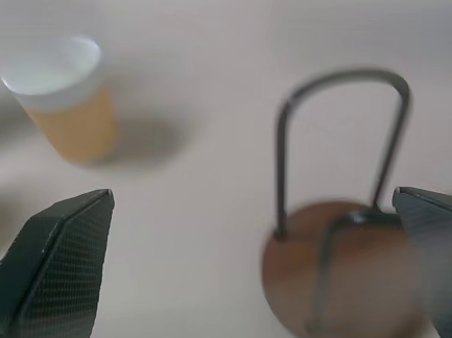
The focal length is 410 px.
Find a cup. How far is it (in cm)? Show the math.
Pixel: (56, 82)
Endpoints: (34, 120), (106, 84)
Size in pixels = √((106 - 34)² + (120 - 84)²) = 80 px
Real size ≈ 6.1 cm
Depth = focal length × real size / size in pixels = 410 × 6.1 / 80 = 31.3 cm
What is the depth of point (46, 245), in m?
0.069
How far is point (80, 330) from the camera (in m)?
0.077
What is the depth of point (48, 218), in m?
0.076
